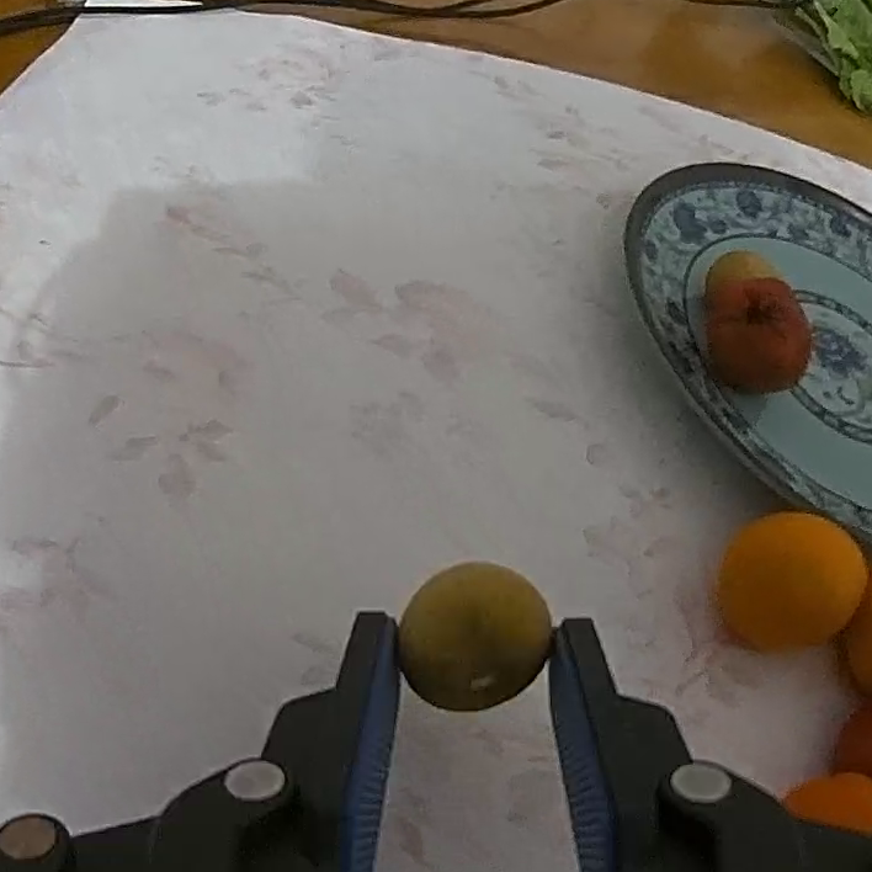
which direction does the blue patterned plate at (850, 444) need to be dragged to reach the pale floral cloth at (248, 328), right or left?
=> left
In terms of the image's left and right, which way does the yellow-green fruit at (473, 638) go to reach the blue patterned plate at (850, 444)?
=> right
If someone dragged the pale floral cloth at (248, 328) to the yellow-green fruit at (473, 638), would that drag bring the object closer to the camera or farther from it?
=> closer
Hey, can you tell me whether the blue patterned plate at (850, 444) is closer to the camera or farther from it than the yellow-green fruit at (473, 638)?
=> farther
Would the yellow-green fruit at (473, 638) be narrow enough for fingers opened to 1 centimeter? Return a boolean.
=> false
